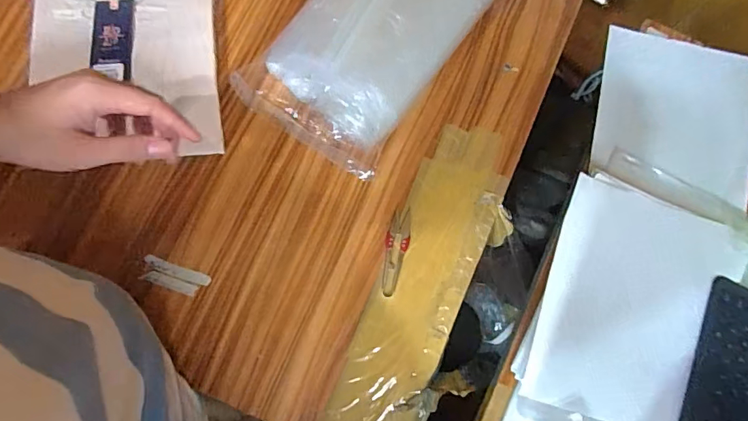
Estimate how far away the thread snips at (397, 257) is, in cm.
55.2
